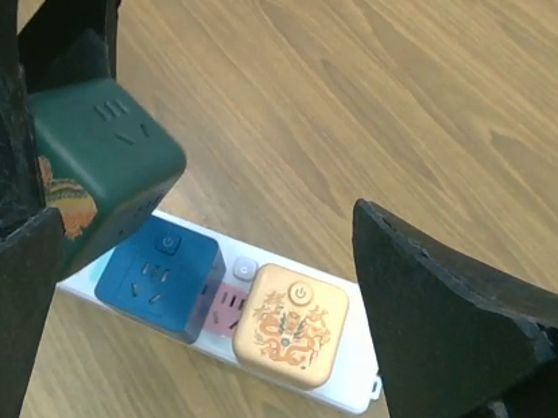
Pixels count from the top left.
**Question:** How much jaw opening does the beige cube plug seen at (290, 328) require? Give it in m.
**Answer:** roughly 0.056 metres

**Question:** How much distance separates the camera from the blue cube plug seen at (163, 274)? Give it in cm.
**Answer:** roughly 31.4 centimetres

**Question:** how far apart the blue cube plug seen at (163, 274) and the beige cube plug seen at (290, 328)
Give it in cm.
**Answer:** roughly 7.9 centimetres

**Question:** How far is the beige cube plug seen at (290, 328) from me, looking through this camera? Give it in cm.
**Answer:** roughly 29.7 centimetres

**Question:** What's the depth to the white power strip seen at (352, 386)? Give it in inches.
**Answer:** roughly 13.1 inches

